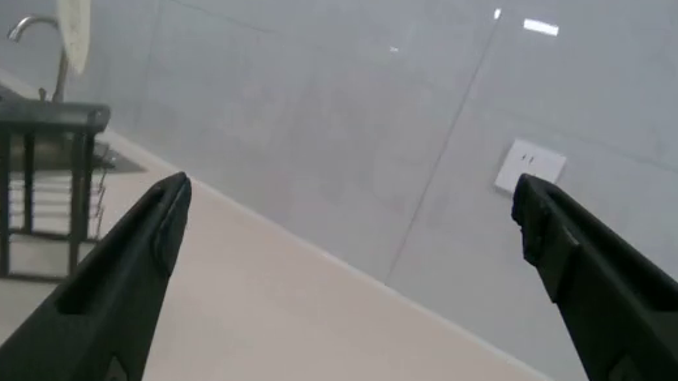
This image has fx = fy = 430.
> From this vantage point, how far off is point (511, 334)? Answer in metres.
0.691
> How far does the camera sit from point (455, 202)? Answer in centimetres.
70.3
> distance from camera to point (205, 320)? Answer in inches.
20.8
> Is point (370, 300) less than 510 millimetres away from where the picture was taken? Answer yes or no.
no
